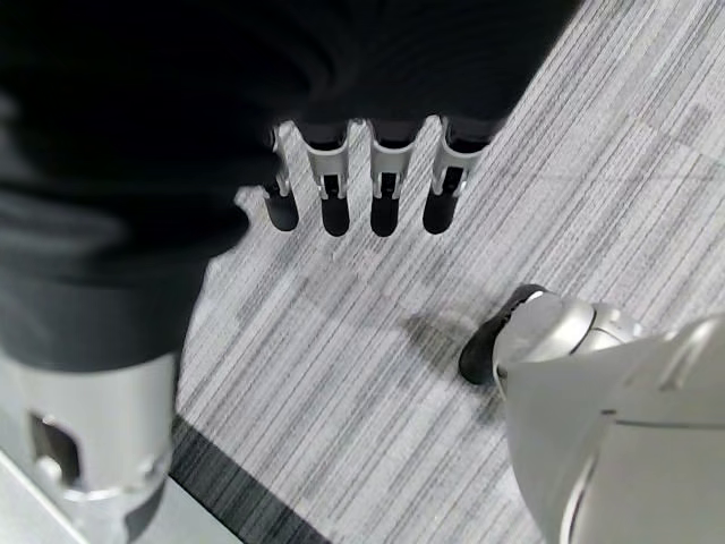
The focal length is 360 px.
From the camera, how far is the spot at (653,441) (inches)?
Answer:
5.6 in
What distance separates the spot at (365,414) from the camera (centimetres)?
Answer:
57.8 cm
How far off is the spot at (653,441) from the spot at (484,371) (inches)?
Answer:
15.5 in
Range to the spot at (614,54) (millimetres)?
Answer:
553 mm
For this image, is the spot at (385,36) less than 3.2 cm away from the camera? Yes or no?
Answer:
no
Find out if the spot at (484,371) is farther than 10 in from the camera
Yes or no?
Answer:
yes
